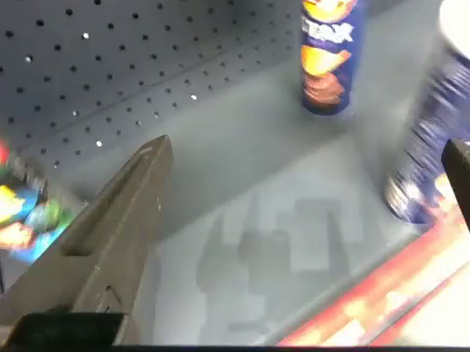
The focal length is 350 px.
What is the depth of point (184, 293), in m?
0.32
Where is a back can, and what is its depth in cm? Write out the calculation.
Location: (329, 41)
Endpoints: (302, 39), (362, 41)
Span in pixels = √((362 − 302)² + (41 − 39)²) = 60 px
True span ≈ 6.0 cm
Distance = focal length × true span / span in pixels = 350 × 6.0 / 60 = 35.0 cm
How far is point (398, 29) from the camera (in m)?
0.53
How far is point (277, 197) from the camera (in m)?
0.37
